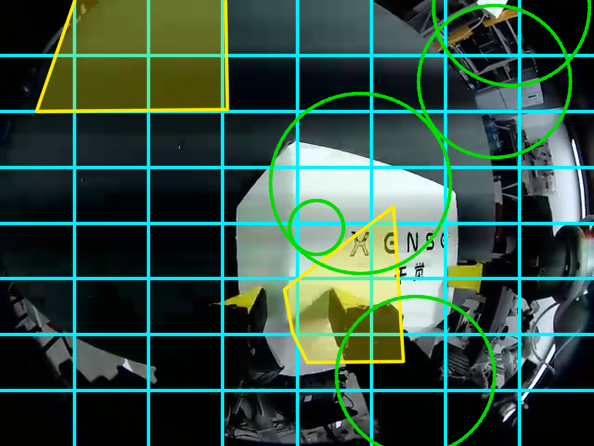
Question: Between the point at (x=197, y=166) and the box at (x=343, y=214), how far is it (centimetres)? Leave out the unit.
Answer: 10.4

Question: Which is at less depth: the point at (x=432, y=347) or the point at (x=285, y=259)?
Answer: point at (x=285, y=259)

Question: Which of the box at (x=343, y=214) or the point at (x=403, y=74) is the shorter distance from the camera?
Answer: box at (x=343, y=214)

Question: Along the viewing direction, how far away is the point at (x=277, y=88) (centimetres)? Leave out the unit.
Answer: 14.3

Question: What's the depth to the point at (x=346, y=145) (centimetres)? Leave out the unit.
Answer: 16.5

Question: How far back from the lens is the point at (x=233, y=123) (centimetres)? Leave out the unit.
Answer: 13.1

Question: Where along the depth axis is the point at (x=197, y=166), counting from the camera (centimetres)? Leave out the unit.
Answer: 12.2

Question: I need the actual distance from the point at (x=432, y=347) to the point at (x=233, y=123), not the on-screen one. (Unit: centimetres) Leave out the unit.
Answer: 180.4

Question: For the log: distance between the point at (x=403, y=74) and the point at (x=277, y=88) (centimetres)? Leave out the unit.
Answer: 22.0

